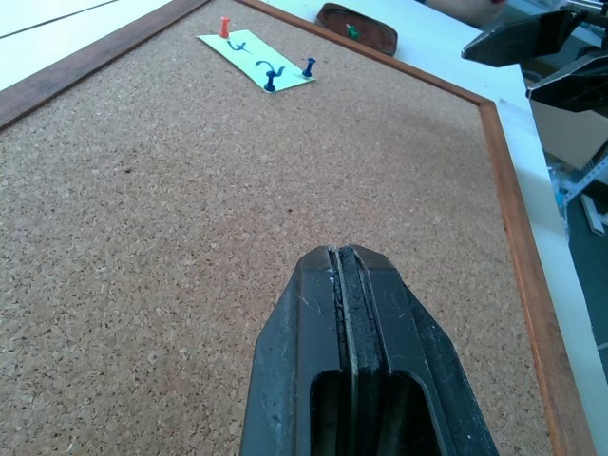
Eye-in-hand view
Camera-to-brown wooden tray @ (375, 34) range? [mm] Approx. 403 mm
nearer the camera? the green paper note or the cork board The cork board
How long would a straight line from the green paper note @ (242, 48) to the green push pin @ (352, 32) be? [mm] Approx. 149 mm
